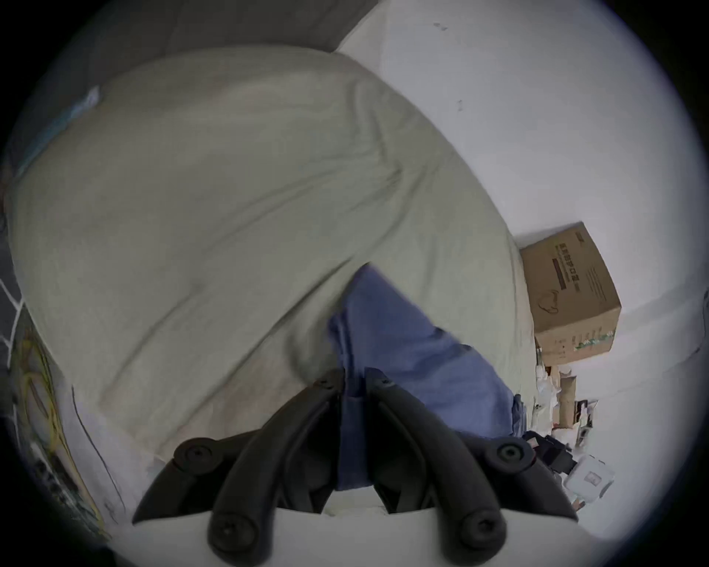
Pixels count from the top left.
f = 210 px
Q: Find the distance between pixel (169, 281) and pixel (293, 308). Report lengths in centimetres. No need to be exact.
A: 9
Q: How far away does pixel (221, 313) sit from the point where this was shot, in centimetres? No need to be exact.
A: 12
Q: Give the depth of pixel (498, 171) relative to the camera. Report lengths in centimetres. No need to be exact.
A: 79
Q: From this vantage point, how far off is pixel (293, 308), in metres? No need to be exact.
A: 0.15
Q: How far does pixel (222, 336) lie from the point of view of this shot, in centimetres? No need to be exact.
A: 12
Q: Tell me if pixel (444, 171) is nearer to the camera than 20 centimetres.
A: no
